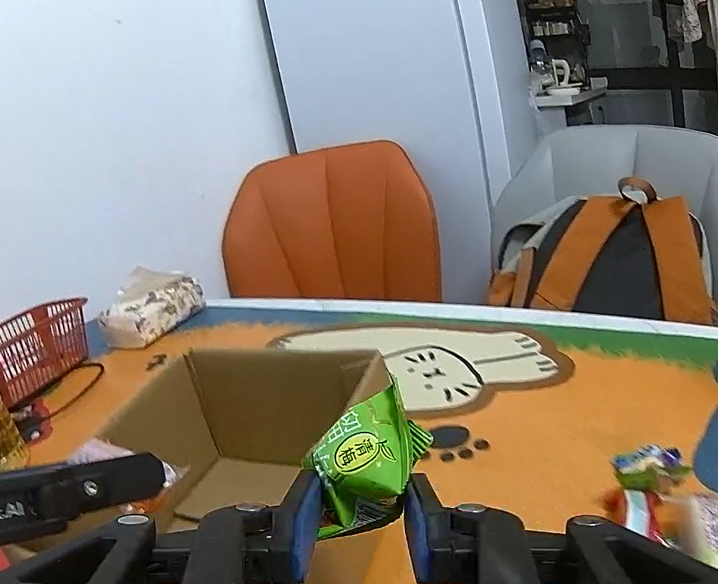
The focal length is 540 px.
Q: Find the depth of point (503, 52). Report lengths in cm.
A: I'd estimate 114.0 centimetres.
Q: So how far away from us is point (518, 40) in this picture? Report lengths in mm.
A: The camera is 1305 millimetres from point (518, 40).
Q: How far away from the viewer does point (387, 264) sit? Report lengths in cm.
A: About 118.7 centimetres from the camera.
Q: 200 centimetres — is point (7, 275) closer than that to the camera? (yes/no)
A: Yes
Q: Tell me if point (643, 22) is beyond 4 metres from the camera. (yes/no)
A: No
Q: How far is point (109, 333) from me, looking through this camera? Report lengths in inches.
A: The depth is 27.9 inches.
